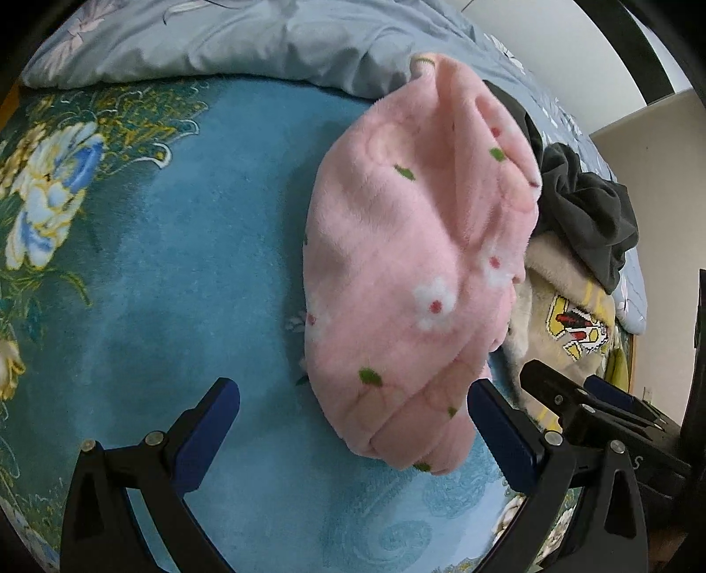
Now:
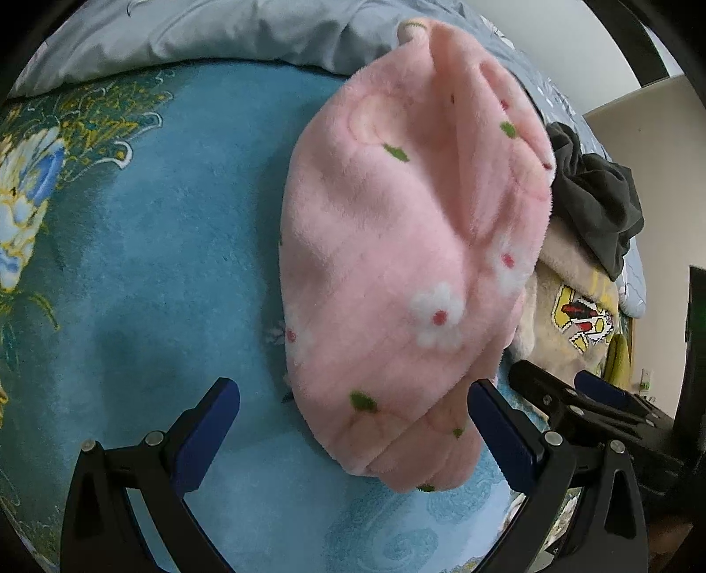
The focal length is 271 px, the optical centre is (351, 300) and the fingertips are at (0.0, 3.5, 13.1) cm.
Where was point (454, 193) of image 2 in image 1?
[451, 205]
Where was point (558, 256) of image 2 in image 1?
[551, 267]
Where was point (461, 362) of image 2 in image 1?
[453, 345]
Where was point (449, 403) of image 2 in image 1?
[444, 382]
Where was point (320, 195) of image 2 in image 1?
[341, 204]
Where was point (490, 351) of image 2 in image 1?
[478, 338]
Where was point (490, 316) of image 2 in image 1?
[478, 307]
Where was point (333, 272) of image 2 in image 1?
[350, 265]
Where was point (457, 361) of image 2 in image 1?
[450, 344]
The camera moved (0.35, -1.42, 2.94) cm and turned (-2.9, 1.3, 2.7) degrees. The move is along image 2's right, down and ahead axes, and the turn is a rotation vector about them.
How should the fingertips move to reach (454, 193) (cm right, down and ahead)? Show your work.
Same point in image 1: (451, 205)
Lens distortion: significant, but it mostly cancels in the depth
Without the rotation = (451, 205) rotated by (2.9, -1.3, -2.7) degrees = (441, 186)
Disparity in x = 441 - 454 = -13 px
Pixels from centre = 441 - 351 = 90 px
Depth = (focal length * move right - pixels from centre * move ahead) / disparity = (271 * 0.35 - 90 * 2.94) / (-13) = (94.85 - 264.6) / (-13) = -169.75 / (-13) = 13.1 cm
Right of the camera ≈ 5.6 cm
Down from the camera ≈ -5.8 cm
From the fingertips = (right, down, depth) - fingertips = (5.6, -5.8, 13.1) - (0.0, 3.5, 13.1) = (5.6, -9.3, 0.0) cm
Would closing now pinch that exact spot? no
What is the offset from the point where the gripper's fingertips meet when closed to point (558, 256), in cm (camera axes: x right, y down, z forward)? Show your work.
Same point in image 1: (551, 267)
Lens distortion: too large to triangulate
Estimated depth ≈ 23.2 cm
Right of the camera ≈ 22.9 cm
Down from the camera ≈ -4.9 cm
From the fingertips = (right, down, depth) - fingertips = (22.9, -4.9, 23.2) - (0.0, 3.5, 13.1) = (22.9, -8.4, 10.1) cm
Would closing now pinch that exact spot? no
